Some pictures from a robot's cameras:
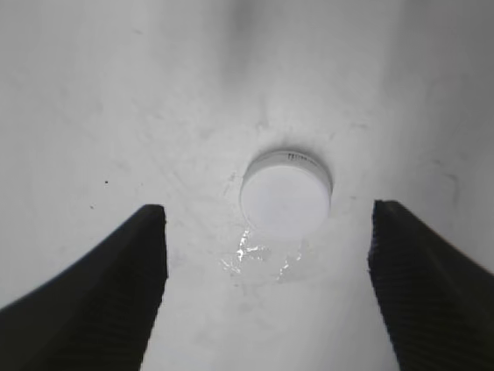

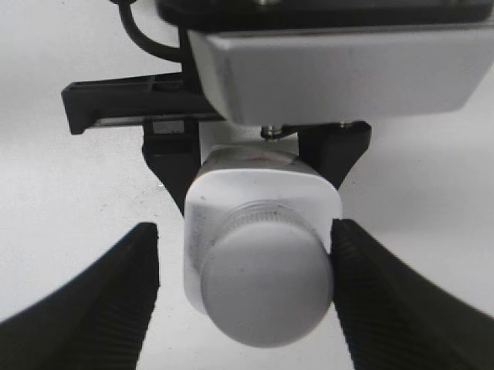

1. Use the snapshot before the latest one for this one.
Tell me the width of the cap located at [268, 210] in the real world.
39 millimetres
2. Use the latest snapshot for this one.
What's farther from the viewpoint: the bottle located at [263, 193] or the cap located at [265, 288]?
the bottle
